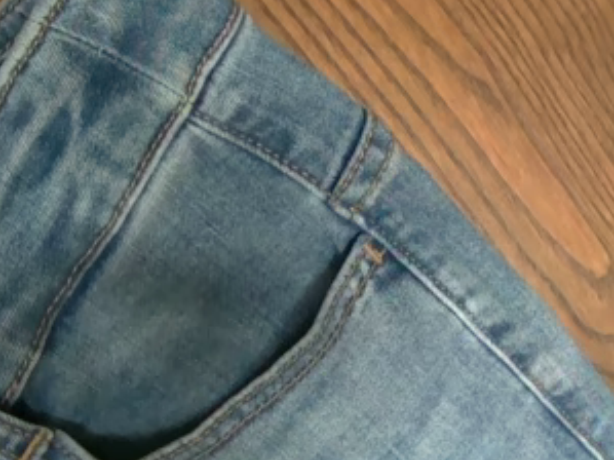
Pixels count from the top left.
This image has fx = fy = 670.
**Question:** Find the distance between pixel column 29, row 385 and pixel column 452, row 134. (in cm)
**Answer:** 16.0 cm

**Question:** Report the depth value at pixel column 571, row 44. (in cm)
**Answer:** 25.0 cm

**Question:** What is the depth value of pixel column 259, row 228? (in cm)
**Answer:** 21.2 cm

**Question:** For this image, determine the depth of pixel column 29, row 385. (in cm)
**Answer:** 19.7 cm

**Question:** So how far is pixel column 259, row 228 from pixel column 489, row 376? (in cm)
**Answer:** 9.9 cm

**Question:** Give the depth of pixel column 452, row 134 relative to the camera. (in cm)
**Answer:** 23.7 cm

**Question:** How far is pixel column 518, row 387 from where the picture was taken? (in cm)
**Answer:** 23.8 cm

